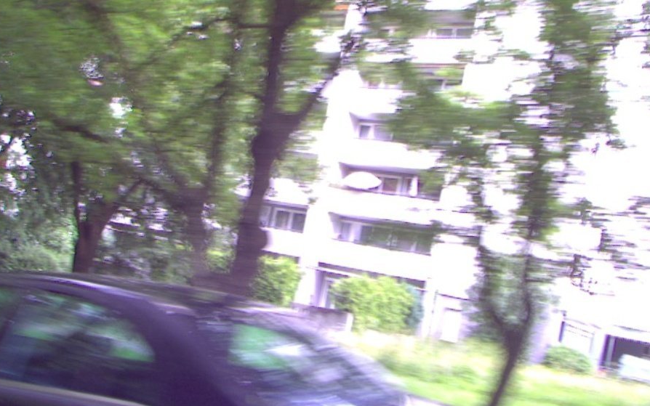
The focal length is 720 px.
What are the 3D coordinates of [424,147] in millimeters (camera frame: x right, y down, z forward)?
(1118, -600, 8266)

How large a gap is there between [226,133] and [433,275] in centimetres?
2911

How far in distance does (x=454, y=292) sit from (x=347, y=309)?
8867 mm

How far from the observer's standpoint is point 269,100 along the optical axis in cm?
550

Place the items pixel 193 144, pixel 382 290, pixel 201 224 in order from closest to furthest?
pixel 201 224, pixel 193 144, pixel 382 290

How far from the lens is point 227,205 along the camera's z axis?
11021 millimetres

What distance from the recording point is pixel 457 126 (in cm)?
748

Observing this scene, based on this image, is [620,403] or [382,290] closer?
[620,403]

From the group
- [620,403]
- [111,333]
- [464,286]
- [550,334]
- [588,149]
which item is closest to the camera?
[111,333]

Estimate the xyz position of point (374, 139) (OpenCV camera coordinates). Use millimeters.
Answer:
(2669, -3285, 39721)

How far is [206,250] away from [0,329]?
10.1 feet

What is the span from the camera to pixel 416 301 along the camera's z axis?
3275cm

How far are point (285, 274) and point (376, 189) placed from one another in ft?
39.4

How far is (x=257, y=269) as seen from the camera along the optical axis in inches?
221

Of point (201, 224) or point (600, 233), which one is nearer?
point (201, 224)

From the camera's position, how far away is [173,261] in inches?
694

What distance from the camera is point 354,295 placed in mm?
27772

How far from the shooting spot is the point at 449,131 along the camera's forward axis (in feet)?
28.9

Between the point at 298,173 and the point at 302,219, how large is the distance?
28975 millimetres

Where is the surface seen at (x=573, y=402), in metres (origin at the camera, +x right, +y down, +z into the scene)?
(4.74, 3.67, 13.53)

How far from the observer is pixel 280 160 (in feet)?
18.8

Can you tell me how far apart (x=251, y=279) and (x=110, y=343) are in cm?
299

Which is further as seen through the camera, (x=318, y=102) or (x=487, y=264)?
(x=487, y=264)
